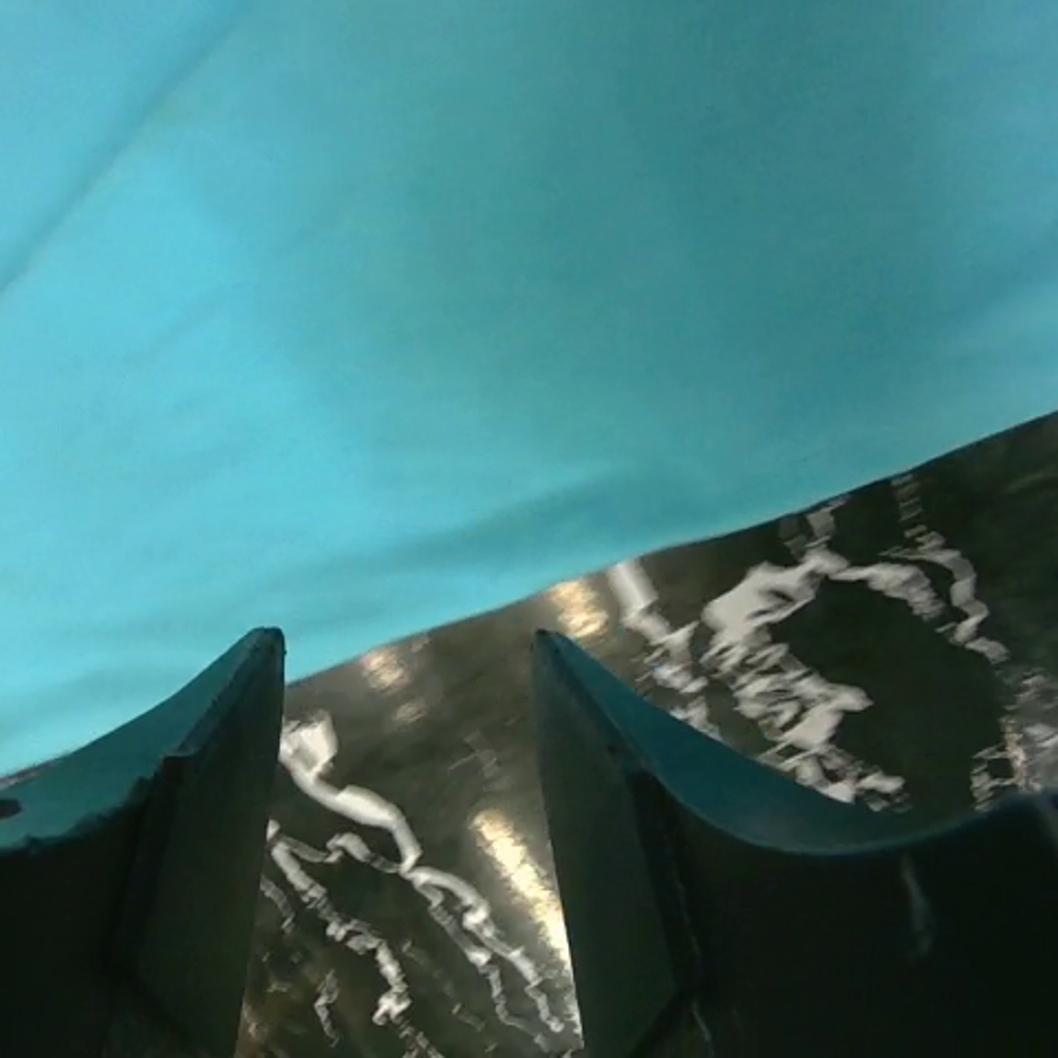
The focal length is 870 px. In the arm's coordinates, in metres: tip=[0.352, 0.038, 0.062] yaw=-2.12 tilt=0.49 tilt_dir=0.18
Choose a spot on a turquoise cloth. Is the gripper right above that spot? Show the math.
Turquoise cloth: at (144, 329)
Going straight down, the gripper lands at: (492, 502)
Error right in the image ≈ -0.086 m
Error up in the image ≈ 0.033 m
Image right, in the arm's axes = (cos(yaw), sin(yaw)) = (cos(-2.12), sin(-2.12)) = (-0.522, -0.853)
Image up, in the arm's axes = (-sin(yaw), cos(yaw)) = (0.853, -0.522)
Move = error right × image right + error up × image up = -0.086 × (-0.522, -0.853) + 0.033 × (0.853, -0.522) = (0.073, 0.056) m
New position = tip + move = (0.352, 0.038) + (0.073, 0.056) = (0.425, 0.094) m
Distance to move = √(0.073² + 0.056²) = 0.092 m
Lined up (within 0.02 m)? 0.092 ≥ 0.02, so no
